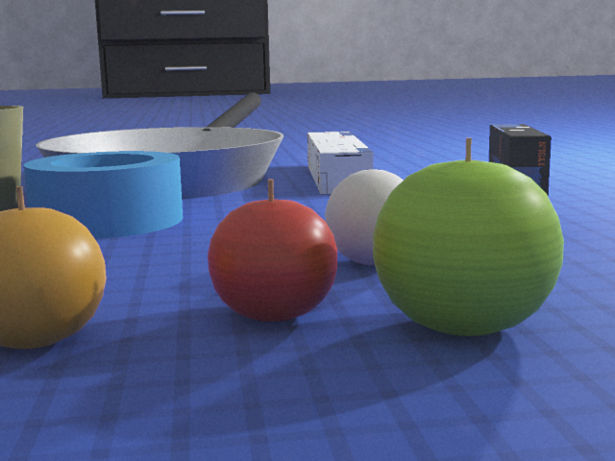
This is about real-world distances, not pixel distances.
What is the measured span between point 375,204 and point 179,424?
7.80 inches

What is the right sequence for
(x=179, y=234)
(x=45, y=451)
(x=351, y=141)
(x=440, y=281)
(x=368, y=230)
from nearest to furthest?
1. (x=45, y=451)
2. (x=440, y=281)
3. (x=368, y=230)
4. (x=179, y=234)
5. (x=351, y=141)

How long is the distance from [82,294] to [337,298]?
0.13m

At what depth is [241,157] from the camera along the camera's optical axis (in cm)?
68.3

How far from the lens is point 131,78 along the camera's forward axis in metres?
2.42

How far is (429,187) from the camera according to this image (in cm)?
31.5

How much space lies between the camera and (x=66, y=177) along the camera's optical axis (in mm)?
526

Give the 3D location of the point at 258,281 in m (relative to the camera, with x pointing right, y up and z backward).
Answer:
(-0.021, -0.023, -0.333)

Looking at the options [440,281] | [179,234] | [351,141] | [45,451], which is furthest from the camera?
[351,141]

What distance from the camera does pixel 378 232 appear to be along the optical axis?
0.33 meters

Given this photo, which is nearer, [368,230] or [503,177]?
[503,177]

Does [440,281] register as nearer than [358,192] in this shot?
Yes

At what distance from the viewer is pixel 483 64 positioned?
3602mm

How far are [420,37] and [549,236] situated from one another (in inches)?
132.64

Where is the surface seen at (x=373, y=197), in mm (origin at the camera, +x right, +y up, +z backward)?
(37, 18, -424)

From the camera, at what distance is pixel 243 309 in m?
0.34

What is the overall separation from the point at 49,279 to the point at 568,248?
1.058ft

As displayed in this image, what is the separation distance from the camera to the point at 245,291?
13.26 inches

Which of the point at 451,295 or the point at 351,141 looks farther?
the point at 351,141

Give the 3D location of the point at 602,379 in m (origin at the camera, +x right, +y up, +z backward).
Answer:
(0.113, -0.057, -0.290)

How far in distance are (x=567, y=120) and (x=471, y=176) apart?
1129 millimetres

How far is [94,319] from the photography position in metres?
0.37

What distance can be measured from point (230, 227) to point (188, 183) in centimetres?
33.6
